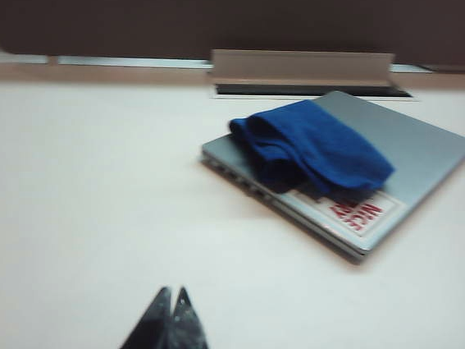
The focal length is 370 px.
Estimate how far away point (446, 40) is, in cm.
77.4
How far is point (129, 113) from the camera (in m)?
0.580
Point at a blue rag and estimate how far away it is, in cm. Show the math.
Location: (309, 146)
Opposite edges: (251, 116), (366, 198)
Size in the image = √((366 - 251)² + (198 - 116)²) = 141 px
True size ≈ 15.2 cm
Distance = focal length · true size / size in the image = 370 · 15.2 / 141 = 39.9 cm
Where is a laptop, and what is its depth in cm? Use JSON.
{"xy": [424, 153], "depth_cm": 48.5}
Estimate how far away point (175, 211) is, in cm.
39.0
